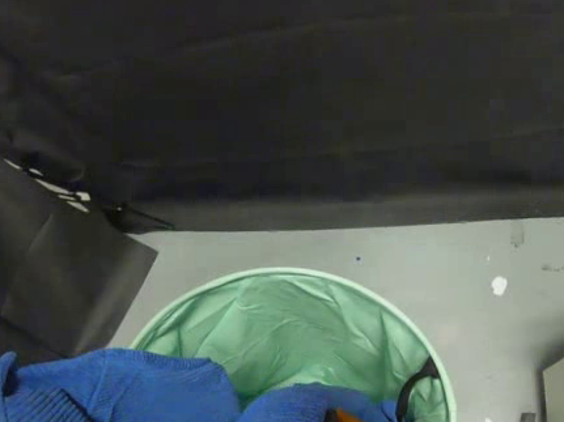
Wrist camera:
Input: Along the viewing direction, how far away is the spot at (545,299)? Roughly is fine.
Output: 1.04 m
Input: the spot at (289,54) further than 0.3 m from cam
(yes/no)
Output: yes
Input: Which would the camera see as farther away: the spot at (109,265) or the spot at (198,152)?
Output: the spot at (109,265)
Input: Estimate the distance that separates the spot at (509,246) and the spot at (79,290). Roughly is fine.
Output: 1.29 m
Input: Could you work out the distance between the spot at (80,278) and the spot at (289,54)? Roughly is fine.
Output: 0.84 m
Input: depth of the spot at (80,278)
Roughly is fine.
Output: 1.04 m
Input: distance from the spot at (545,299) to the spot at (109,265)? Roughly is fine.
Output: 1.27 m
